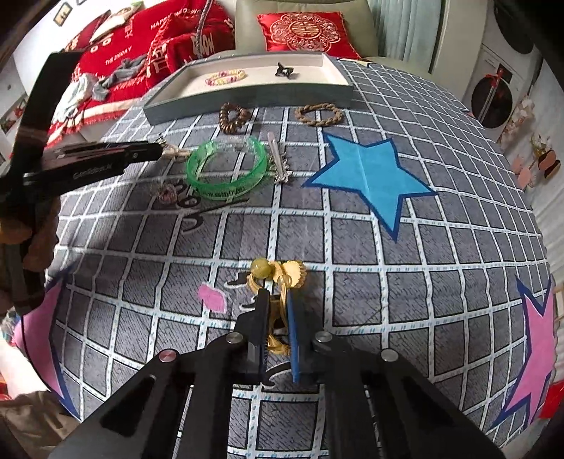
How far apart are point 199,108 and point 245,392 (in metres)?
0.310

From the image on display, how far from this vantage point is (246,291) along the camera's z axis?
5.41 inches

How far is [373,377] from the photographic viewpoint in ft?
0.201

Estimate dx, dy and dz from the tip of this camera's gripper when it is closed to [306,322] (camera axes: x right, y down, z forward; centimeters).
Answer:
(1.2, -0.1, -3.9)

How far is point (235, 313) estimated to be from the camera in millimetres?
131

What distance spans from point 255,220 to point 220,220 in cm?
2.7

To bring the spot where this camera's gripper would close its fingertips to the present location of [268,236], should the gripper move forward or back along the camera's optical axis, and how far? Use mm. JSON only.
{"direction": "forward", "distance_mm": 26}

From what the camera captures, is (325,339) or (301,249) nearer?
(325,339)

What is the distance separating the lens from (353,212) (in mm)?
163

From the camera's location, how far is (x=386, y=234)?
152 millimetres

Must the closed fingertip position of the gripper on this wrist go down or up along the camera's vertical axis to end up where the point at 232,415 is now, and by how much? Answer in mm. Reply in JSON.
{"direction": "down", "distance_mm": 68}

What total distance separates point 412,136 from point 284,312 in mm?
262

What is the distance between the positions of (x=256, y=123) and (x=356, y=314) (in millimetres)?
221

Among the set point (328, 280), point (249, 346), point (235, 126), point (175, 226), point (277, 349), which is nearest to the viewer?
point (249, 346)

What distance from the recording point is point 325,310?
0.422 ft

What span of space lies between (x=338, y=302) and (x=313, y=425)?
8.2cm

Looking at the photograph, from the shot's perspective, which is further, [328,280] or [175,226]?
[175,226]

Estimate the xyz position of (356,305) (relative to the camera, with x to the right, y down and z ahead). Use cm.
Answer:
(5.2, 4.2, 12.8)

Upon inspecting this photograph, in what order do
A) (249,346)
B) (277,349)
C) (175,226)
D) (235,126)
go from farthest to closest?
(235,126) > (175,226) > (277,349) > (249,346)

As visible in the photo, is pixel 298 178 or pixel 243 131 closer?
pixel 298 178

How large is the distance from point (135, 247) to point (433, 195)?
281mm

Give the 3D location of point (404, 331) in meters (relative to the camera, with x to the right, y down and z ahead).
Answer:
(0.085, 0.060, 0.117)

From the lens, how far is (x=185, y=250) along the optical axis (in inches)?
6.05

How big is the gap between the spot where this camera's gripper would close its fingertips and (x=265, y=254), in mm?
35

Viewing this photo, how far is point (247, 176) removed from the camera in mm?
170

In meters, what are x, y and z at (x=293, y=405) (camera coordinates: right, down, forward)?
(0.010, 0.097, 0.101)

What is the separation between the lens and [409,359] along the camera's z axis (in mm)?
108
